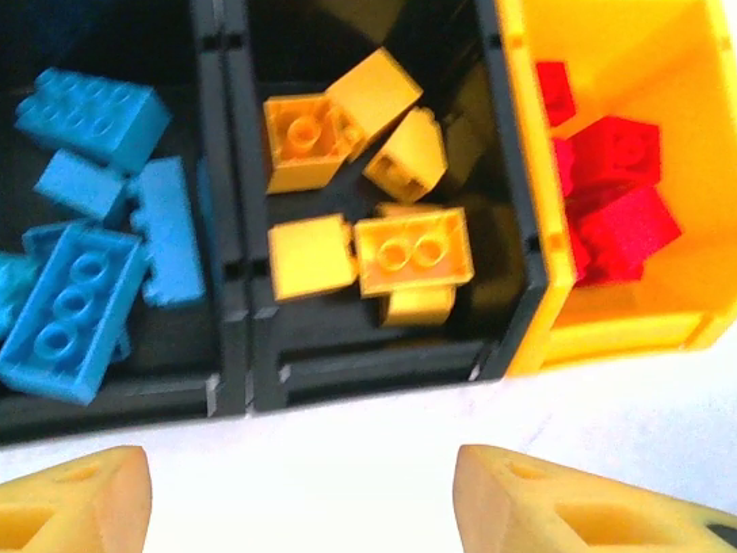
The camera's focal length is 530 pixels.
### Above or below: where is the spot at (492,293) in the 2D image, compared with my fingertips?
Above.

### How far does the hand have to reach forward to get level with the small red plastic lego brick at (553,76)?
24.3cm.

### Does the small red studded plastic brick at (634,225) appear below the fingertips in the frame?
No.

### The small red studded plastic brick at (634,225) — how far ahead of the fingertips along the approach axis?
17.4cm.

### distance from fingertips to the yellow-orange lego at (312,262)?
15.4cm.

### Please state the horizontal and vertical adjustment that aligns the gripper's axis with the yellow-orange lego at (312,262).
Right 0.6cm; down 2.9cm.

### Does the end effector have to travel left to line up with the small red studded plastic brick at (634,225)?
No.

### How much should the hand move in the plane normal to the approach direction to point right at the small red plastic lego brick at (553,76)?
Right 14.2cm; up 4.2cm.

